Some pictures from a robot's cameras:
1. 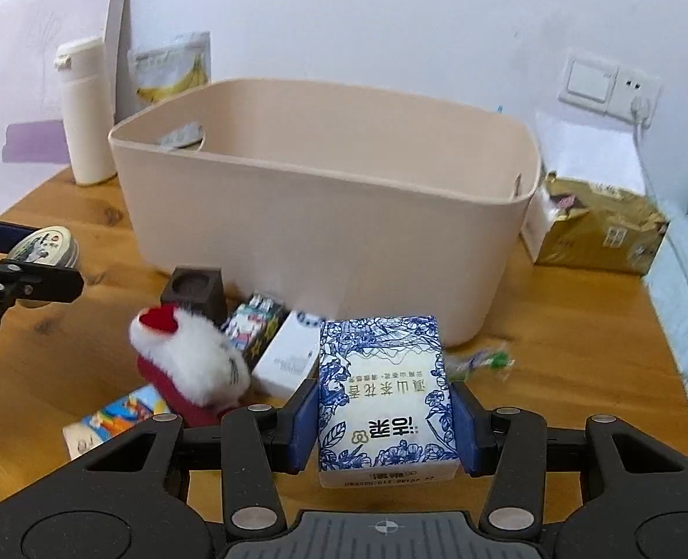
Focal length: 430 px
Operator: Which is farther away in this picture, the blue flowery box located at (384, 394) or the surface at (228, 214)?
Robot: The surface at (228, 214)
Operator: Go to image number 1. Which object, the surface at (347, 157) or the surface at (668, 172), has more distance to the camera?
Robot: The surface at (668, 172)
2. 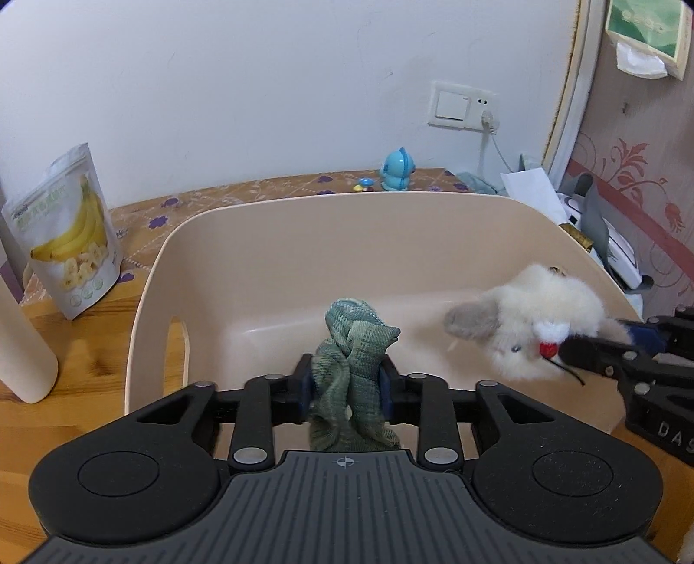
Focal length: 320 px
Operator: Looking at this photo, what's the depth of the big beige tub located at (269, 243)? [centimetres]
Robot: 22.7 centimeters
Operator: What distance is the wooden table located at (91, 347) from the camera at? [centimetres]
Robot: 23.6 centimeters
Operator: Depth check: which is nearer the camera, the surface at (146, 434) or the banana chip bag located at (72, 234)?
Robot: The surface at (146, 434)
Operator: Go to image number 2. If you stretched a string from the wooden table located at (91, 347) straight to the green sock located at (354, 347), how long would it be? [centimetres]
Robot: 26.8 centimeters
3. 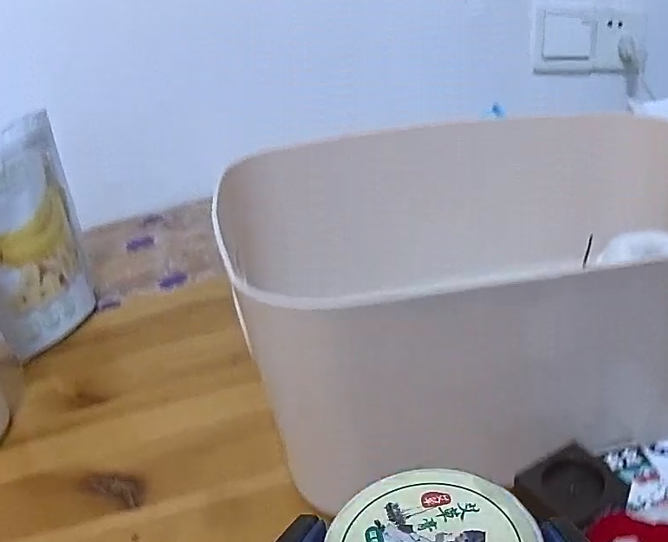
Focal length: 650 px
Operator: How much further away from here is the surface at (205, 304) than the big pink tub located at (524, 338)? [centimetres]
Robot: 24.8 centimeters
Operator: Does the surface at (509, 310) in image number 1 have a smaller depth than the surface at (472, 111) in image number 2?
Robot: Yes
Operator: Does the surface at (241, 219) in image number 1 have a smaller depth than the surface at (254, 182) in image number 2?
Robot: Yes
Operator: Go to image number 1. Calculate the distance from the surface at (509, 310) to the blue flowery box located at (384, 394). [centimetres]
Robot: 21.8 centimeters
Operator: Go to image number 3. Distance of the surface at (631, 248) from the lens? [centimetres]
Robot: 36.1 centimeters
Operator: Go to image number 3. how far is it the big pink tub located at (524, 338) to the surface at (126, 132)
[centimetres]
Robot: 52.0 centimeters
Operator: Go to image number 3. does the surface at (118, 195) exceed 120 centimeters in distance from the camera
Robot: No
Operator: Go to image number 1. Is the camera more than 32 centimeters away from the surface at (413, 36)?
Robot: Yes
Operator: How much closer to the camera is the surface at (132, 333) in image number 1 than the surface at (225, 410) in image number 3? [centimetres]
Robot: 12.9 centimeters
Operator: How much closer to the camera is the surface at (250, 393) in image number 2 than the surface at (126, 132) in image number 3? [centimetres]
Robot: 53.0 centimeters
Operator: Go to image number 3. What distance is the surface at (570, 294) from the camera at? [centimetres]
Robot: 20.4 centimeters
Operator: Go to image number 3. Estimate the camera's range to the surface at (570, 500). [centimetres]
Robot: 20.7 centimeters
